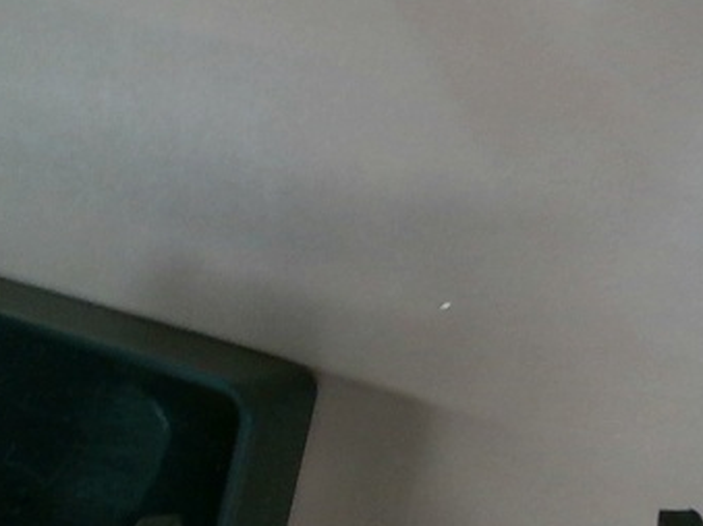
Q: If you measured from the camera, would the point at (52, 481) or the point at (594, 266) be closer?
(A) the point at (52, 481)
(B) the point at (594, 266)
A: B
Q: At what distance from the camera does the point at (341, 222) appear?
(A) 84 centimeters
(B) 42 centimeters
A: B
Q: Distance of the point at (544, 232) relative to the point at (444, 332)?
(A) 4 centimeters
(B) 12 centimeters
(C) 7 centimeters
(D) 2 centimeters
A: C
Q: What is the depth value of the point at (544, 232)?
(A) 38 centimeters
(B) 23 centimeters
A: A
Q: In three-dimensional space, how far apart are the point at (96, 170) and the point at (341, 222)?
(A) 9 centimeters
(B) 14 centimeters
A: B
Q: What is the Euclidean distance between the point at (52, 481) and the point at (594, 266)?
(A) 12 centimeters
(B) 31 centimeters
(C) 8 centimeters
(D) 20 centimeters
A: B
